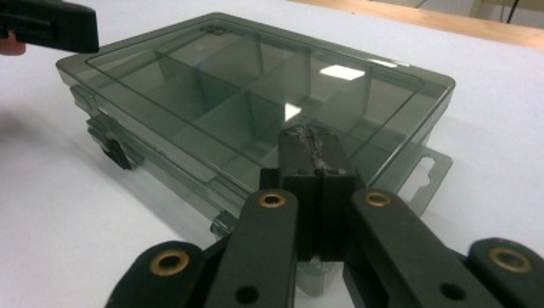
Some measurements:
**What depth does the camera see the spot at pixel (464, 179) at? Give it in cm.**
It's roughly 17.6 cm from the lens.

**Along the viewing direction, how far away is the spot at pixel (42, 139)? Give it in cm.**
I'd estimate 23.7 cm.

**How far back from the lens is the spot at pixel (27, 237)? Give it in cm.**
About 17.4 cm.

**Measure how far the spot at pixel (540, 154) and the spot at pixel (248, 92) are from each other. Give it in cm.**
About 18.2 cm.

